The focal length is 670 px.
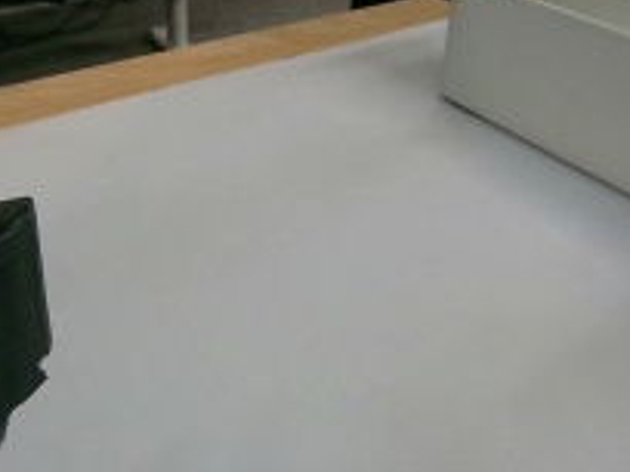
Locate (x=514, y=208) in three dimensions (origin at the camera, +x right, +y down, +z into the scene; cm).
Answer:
(11.7, -1.7, 39.3)

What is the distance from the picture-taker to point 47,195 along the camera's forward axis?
1.192 ft

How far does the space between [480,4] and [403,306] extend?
225 millimetres

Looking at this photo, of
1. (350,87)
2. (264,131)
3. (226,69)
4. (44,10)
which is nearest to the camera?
(264,131)

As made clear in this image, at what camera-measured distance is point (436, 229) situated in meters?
0.371

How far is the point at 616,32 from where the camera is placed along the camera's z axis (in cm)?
37.2

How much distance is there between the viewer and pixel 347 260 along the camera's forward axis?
34.4 cm

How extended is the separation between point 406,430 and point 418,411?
11 millimetres

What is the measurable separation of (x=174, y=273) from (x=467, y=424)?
0.151 metres

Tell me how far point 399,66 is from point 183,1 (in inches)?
58.40

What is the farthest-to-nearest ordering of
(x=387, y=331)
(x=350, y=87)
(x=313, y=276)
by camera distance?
(x=350, y=87)
(x=313, y=276)
(x=387, y=331)

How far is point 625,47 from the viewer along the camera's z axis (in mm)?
372

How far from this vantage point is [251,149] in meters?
0.419

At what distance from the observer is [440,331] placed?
1.021 feet

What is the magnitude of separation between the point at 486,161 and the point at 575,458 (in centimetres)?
21.5

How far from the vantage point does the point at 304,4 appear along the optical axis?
2.403 metres

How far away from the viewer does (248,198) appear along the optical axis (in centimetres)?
37.8

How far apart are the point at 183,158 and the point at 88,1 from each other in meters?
2.045

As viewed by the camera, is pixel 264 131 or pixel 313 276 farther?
pixel 264 131

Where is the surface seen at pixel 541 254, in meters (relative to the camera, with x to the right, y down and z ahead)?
(0.122, 0.010, 0.361)

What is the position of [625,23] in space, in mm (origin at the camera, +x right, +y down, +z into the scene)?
(216, -149, 460)

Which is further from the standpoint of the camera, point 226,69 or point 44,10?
point 44,10

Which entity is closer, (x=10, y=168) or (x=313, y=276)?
(x=313, y=276)
